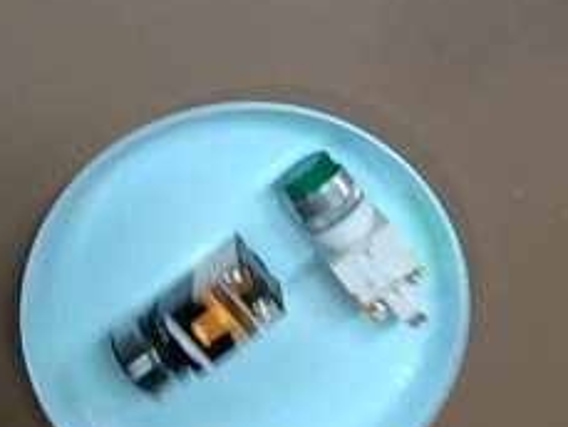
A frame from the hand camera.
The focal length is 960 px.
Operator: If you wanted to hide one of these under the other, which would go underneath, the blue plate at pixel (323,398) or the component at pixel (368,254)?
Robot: The component.
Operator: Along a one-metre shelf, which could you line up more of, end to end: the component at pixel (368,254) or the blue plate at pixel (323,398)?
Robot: The component.
